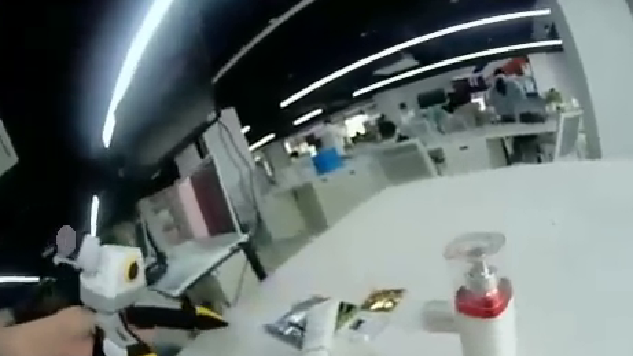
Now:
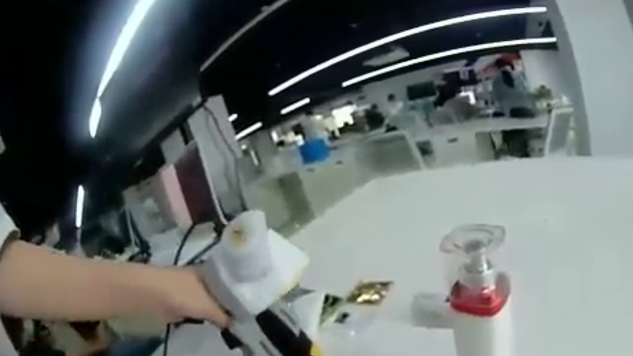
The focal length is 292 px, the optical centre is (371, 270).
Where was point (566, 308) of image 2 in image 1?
[573, 311]
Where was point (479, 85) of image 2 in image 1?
[489, 91]
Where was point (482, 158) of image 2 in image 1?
[494, 165]
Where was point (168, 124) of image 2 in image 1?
[183, 138]
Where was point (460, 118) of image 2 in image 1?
[471, 125]
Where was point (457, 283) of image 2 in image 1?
[462, 288]
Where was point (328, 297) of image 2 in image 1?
[343, 305]
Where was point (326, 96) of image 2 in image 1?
[337, 107]
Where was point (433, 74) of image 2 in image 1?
[443, 82]
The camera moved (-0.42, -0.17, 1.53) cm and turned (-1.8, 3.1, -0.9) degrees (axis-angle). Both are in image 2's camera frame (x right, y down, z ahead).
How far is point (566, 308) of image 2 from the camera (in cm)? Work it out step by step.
Same point in image 1: (573, 311)
Lens distortion: too large to triangulate
Depth by eye: about 30.2 cm
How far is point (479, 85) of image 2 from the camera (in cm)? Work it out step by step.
Same point in image 1: (489, 91)
Lens distortion: too large to triangulate
Depth by eye: about 402.4 cm
